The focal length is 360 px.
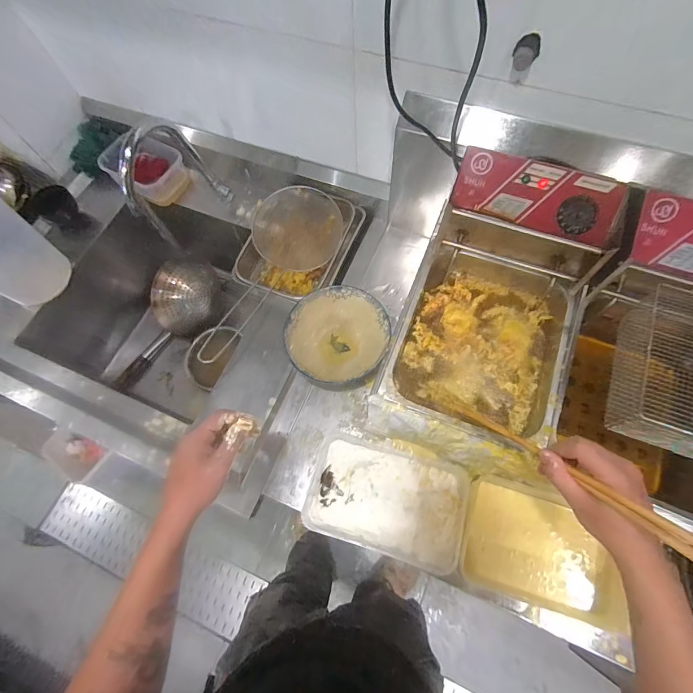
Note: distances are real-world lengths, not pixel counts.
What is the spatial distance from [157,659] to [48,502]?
6.054 feet

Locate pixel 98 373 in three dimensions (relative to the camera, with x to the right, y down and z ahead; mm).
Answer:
(-831, 92, 1205)

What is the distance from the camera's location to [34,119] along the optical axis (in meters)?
1.003

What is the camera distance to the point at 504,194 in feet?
1.903

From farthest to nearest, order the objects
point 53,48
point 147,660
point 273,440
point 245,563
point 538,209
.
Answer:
point 245,563 → point 53,48 → point 273,440 → point 538,209 → point 147,660

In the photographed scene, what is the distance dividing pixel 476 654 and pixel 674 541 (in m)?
1.431

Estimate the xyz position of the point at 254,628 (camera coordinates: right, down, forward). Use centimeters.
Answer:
(-16.2, 49.6, 63.4)

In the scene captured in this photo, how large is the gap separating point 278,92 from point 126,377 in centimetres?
97.2

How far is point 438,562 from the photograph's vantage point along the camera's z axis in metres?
0.569

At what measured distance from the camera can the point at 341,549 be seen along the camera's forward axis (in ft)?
4.853

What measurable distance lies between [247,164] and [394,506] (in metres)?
0.918

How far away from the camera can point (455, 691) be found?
1.320 m

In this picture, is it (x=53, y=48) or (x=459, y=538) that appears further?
(x=53, y=48)

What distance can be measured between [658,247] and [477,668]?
1551mm

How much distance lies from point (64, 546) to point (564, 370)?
2287 mm

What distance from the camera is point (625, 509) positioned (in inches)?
13.64

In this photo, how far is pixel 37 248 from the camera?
2.926 feet

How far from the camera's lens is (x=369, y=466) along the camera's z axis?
2.144 feet

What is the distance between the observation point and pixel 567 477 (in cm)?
38.4

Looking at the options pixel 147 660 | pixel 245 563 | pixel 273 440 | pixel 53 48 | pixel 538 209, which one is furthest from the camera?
pixel 245 563

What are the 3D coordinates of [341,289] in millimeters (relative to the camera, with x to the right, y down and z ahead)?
(-10, -117, 740)

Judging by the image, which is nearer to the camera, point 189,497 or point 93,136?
point 189,497
